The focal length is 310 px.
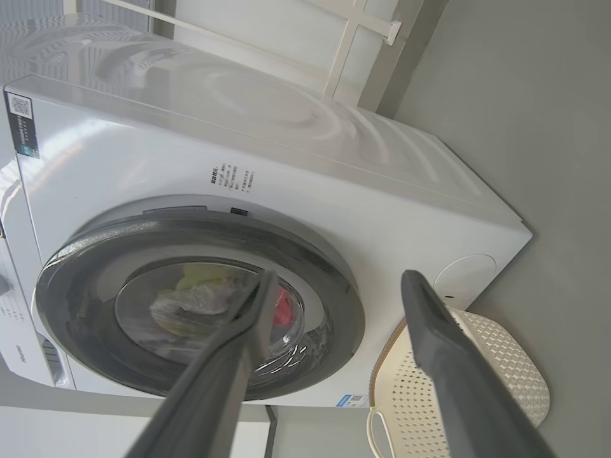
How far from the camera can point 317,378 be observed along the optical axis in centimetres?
57.8

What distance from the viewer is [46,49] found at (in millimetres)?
350

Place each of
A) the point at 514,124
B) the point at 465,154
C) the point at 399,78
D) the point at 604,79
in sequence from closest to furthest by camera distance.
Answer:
the point at 604,79, the point at 514,124, the point at 465,154, the point at 399,78

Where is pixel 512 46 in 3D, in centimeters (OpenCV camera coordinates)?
(38.3, -34.1, 54.1)

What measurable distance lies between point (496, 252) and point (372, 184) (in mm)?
231

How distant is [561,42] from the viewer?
439 mm

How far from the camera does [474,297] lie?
1.658 ft

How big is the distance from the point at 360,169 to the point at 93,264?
32.9 centimetres

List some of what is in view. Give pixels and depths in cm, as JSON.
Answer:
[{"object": "door", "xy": [81, 280], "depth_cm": 38.4}, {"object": "basket", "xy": [508, 363], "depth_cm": 35.5}]

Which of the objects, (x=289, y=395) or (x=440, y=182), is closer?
(x=440, y=182)

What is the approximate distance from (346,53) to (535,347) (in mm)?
855

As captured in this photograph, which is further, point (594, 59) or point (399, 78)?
point (399, 78)

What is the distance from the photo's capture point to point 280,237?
34.3 cm

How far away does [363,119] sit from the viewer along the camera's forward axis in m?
0.510

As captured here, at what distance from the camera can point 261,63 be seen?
92.1cm

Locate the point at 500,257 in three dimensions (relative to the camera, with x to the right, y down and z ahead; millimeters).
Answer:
(291, 44, 444)

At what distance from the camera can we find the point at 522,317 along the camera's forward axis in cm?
43.7

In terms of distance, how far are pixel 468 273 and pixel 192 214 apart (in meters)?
0.398
